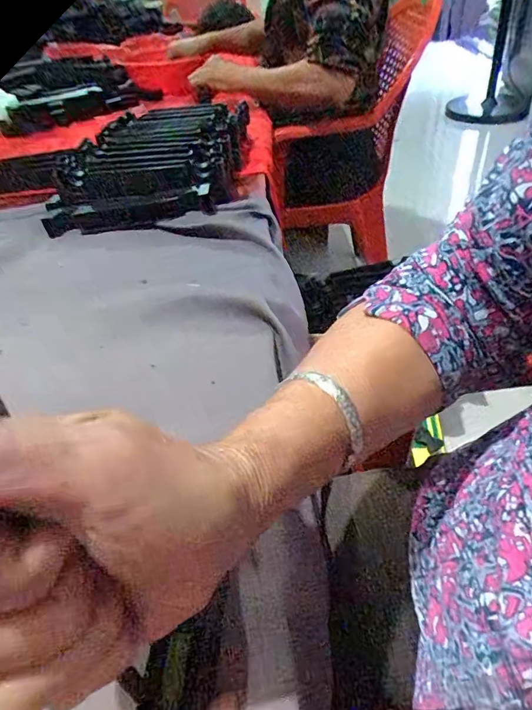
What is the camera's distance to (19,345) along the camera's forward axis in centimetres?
44.1

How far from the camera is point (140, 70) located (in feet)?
3.396

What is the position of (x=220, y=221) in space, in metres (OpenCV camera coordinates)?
(-0.050, -0.146, 0.517)

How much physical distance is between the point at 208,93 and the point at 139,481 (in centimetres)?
106.3

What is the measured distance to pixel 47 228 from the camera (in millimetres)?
548

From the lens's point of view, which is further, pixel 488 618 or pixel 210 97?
pixel 210 97

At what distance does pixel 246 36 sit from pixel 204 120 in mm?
558

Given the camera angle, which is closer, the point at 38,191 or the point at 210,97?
the point at 38,191

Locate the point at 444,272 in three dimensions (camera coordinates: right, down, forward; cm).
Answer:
(10.1, -4.6, 26.7)

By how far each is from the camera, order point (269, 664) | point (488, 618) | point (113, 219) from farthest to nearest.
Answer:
point (113, 219) > point (488, 618) > point (269, 664)

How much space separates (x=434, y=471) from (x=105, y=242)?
1.316 feet

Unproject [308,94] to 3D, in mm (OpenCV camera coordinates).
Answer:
(81, -494, 898)

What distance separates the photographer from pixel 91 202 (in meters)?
0.537

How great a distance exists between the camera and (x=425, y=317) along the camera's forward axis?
258 millimetres

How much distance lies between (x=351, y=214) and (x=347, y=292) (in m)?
0.363

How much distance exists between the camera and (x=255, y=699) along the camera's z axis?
0.198 meters

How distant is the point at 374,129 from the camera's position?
3.192 ft

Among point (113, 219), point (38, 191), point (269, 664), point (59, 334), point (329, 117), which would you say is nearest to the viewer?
point (269, 664)

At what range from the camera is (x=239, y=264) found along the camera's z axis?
470 mm

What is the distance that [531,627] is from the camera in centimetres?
20.6

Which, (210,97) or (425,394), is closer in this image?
(425,394)

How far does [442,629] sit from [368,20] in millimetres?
919

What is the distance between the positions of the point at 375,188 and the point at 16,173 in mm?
782
